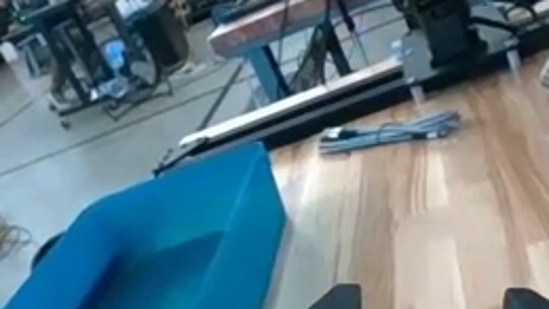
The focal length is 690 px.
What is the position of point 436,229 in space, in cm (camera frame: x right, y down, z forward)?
(11.7, 5.4, 48.2)

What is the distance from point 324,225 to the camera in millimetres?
572

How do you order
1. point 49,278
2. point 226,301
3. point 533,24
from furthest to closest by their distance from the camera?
point 533,24 > point 49,278 > point 226,301

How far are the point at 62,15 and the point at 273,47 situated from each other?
3.762 meters

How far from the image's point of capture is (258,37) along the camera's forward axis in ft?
5.893

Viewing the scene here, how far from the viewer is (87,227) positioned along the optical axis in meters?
0.649

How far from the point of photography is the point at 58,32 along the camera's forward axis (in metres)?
5.323

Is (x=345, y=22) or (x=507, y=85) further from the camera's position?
(x=345, y=22)

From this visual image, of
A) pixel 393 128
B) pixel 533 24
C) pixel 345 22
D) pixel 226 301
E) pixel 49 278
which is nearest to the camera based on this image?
pixel 226 301

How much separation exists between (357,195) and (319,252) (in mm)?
86

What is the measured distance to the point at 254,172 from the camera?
0.569 meters

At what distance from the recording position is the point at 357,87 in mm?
810

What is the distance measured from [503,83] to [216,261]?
1.244ft

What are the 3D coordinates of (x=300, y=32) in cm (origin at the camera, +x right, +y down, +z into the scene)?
(8.2, -34.5, 200.4)

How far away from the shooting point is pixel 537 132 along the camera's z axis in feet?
1.783

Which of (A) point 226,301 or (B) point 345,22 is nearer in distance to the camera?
(A) point 226,301

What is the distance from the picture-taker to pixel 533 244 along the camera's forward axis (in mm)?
412

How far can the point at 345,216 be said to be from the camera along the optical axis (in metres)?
0.566

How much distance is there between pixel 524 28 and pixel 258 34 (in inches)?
44.34

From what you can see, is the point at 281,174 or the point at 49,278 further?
the point at 281,174

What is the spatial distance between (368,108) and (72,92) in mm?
5057

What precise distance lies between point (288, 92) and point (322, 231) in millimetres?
1386

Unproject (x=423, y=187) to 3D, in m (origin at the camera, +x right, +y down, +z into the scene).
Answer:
(0.122, 0.027, 0.549)
